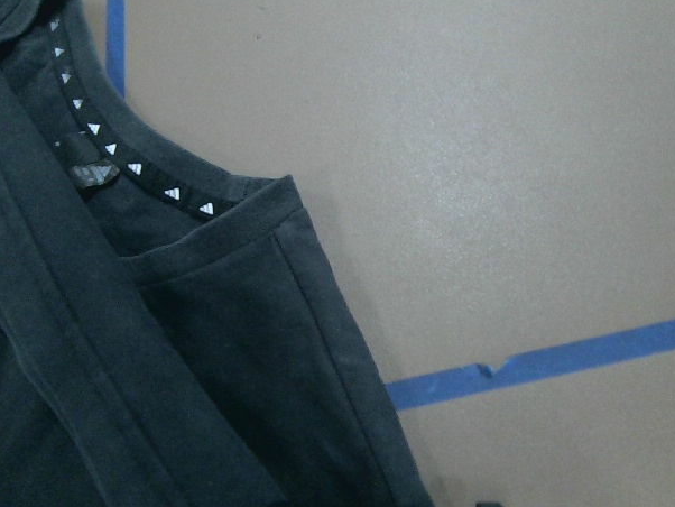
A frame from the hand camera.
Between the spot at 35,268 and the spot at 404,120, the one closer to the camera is the spot at 35,268.
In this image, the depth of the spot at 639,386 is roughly 17 centimeters.
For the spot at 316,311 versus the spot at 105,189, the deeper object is the spot at 105,189.
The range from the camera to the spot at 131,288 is 19 centimeters.
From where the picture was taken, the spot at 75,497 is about 17 centimeters away.
